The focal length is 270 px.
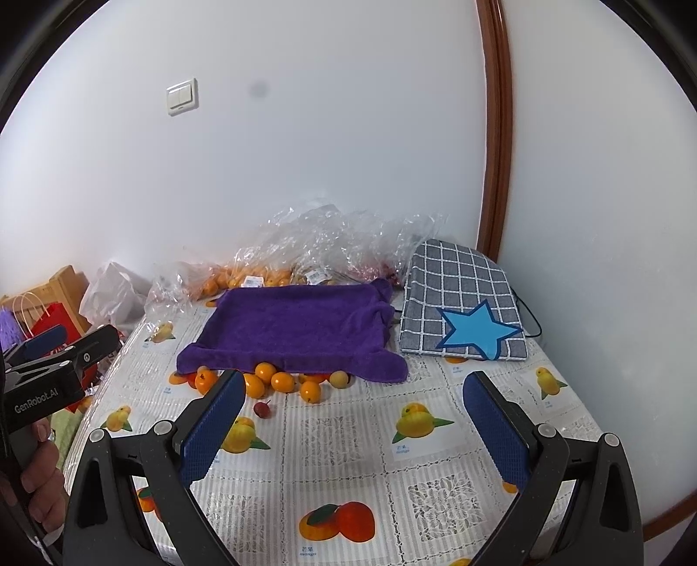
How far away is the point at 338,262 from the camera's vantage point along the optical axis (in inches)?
24.54

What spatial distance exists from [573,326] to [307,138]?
736 mm

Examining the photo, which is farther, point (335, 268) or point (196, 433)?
point (335, 268)

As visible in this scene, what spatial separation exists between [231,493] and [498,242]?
2.720ft

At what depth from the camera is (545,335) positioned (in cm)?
51.6

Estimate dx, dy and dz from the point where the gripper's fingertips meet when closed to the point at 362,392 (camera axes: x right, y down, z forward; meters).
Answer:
(0.014, 0.106, 0.253)

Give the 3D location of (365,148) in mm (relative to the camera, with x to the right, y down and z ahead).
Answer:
(32, -362, 589)

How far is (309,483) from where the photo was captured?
260 mm

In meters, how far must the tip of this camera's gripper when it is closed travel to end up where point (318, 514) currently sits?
0.23

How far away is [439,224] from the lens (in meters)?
0.60

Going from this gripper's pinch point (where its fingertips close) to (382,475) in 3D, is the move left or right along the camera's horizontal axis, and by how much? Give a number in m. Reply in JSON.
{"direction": "right", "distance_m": 0.035}

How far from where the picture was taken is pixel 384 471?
0.27 meters

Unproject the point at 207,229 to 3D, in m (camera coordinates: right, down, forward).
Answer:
(-0.400, -0.183, 0.648)

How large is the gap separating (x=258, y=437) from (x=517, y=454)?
340 mm

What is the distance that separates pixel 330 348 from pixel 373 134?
19.92 inches

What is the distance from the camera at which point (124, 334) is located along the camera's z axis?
578 mm

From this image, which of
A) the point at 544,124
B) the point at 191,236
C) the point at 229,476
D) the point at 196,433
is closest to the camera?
the point at 196,433

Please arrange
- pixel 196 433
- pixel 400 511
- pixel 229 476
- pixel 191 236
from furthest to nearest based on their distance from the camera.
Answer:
pixel 191 236 > pixel 229 476 > pixel 400 511 > pixel 196 433

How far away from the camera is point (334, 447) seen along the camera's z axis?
11.99 inches

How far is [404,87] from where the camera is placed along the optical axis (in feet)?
1.65

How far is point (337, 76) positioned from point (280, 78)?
0.14 metres

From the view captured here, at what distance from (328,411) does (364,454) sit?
0.09 m

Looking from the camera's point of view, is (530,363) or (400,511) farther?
(530,363)

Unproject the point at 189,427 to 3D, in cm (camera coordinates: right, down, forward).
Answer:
(-5.3, 4.3, 6.8)

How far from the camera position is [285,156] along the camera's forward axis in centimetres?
57.8

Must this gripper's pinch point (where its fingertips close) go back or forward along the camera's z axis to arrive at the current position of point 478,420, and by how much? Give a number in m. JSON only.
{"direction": "back", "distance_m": 0.035}

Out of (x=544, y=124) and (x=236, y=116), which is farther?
(x=236, y=116)
